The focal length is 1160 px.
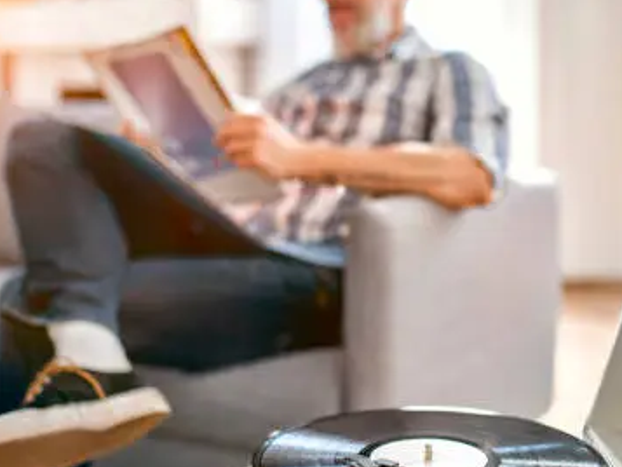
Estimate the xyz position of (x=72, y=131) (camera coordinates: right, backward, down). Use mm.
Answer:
(-309, -1522, -132)

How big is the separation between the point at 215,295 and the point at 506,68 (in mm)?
2388

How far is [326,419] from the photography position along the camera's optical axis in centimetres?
91

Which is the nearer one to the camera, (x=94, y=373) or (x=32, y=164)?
(x=94, y=373)

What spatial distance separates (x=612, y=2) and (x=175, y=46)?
7.84ft

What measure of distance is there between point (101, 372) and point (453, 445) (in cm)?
50

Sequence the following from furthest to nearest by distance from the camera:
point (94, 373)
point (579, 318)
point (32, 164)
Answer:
point (579, 318)
point (32, 164)
point (94, 373)

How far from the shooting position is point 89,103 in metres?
2.46

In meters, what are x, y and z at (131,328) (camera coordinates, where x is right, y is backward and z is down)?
(-0.23, -1.53, 0.12)

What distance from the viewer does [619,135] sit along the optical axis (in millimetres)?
3722

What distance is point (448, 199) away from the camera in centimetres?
155

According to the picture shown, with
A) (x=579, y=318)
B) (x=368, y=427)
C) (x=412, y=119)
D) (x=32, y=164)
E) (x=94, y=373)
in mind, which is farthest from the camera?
(x=579, y=318)

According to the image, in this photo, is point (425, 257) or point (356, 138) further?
point (356, 138)

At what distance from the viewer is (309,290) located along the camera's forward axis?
160 cm

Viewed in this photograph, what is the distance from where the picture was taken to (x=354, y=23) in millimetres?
1887

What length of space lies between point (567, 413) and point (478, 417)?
4.64 feet

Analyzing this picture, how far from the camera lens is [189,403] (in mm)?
1593

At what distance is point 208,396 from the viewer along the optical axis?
1.59 meters

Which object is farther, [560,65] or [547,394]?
[560,65]

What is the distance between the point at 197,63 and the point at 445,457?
92 centimetres

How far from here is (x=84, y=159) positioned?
1516 millimetres

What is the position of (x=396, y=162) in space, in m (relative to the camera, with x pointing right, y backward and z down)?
(0.12, -1.57, -0.10)

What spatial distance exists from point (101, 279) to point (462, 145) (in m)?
0.54
